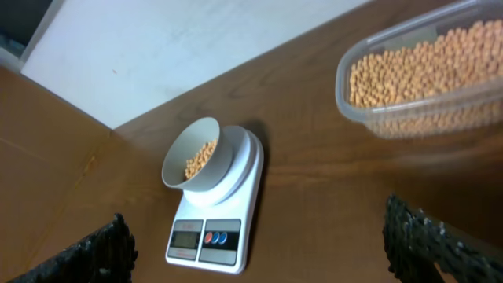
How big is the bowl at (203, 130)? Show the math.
Real size ≈ 11.3 cm
Edges: (173, 187), (222, 131)
Size in the image = √((222 - 173)² + (187 - 131)²) = 74 px
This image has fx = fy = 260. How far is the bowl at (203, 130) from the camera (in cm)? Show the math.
Depth = focal length · real size / size in the image = 260 · 11.3 / 74 = 39.7 cm
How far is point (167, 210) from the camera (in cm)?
48.5
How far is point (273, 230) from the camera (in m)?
0.316
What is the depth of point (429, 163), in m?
0.249
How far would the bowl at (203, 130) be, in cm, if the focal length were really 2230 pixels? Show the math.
Depth = focal length · real size / size in the image = 2230 · 11.3 / 74 = 340.5 cm
